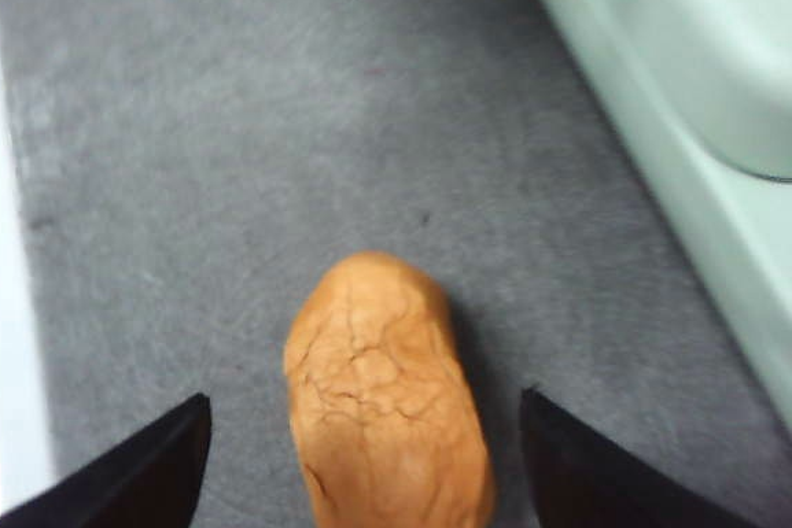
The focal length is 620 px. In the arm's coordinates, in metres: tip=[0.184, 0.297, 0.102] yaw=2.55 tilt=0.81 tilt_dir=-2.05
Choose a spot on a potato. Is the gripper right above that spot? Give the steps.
Potato: at (394, 458)
Where the gripper would land: (380, 439)
Gap right in the image ≈ 0.003 m
Gap up in the image ≈ -0.004 m
Image right, in the arm's axes = (cos(yaw), sin(yaw)) = (cos(2.55), sin(2.55)) = (-0.830, 0.558)
Image up, in the arm's axes = (-sin(yaw), cos(yaw)) = (-0.558, -0.830)
Move = gap right × image right + gap up × image up = 0.003 × (-0.830, 0.558) + (-0.004) × (-0.558, -0.830) = (0.000, 0.005) m
New position = tip + move = (0.184, 0.297) + (0.000, 0.005) = (0.184, 0.302) m
Length of the move = √(0.000² + 0.005²) = 0.005 m
Lined up (within 0.02 m)? 0.005 < 0.02, so yes
